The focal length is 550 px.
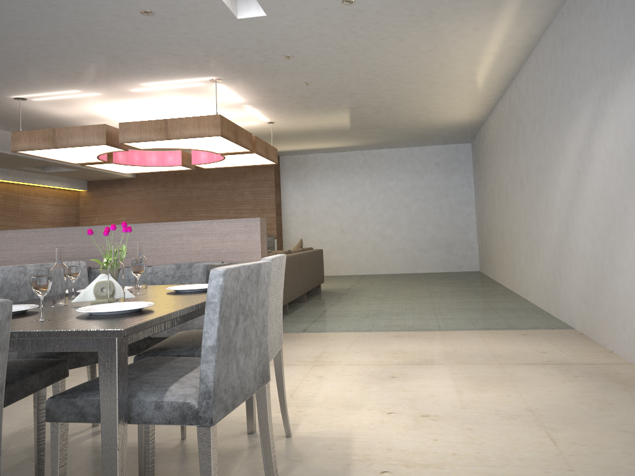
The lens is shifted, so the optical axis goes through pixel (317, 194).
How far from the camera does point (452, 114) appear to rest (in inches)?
315

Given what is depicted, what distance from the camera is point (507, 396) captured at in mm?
2698

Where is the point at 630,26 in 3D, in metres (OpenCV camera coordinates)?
(1.70, -0.91, 2.97)

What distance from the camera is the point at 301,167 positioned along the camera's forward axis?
11.3 metres

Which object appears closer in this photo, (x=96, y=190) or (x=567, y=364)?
(x=567, y=364)

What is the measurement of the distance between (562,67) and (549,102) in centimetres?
50

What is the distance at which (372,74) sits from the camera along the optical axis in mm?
5807

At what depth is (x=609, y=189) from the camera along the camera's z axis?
3.42 m

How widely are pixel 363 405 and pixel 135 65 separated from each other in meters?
3.88

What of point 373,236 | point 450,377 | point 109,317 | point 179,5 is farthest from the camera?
point 373,236

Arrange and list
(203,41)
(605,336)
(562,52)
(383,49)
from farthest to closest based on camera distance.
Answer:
(383,49)
(203,41)
(562,52)
(605,336)

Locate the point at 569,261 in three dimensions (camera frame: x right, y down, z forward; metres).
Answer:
(2.03, 0.54, 4.41)

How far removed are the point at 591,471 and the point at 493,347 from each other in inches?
78.8

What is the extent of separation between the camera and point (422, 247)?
10801 mm

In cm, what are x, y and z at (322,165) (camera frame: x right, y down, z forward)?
(10, -60, 1125)

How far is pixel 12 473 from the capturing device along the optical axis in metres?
2.04

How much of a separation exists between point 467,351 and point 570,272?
1278 mm

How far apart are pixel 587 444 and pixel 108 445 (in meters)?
1.74

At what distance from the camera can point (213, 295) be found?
1.37 meters

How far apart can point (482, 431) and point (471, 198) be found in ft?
28.9

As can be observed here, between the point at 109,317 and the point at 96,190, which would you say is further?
the point at 96,190

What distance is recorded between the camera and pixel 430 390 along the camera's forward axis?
286cm

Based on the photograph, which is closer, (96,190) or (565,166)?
(565,166)
